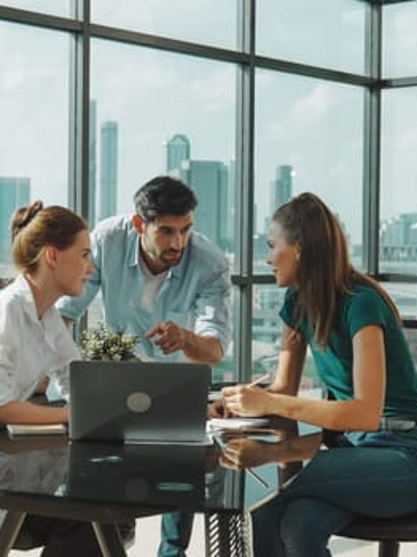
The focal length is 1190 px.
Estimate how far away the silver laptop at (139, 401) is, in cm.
256.4
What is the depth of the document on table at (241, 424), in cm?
289.1
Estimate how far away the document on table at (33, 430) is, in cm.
278.3
